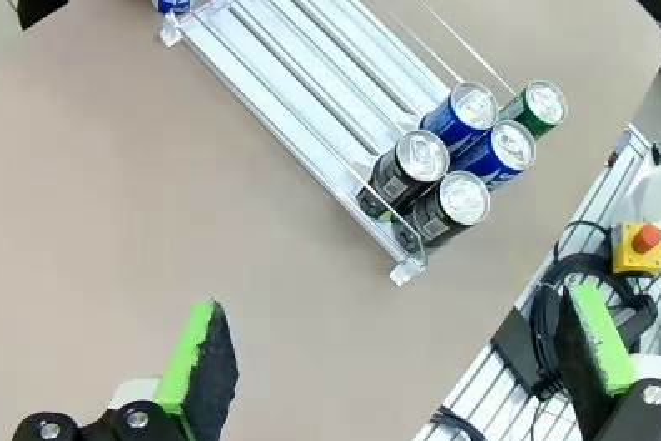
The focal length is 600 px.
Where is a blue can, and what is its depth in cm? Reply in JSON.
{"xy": [462, 118], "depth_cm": 55.5}
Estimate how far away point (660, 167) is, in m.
1.004
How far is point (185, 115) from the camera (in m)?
0.620
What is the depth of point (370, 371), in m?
0.571
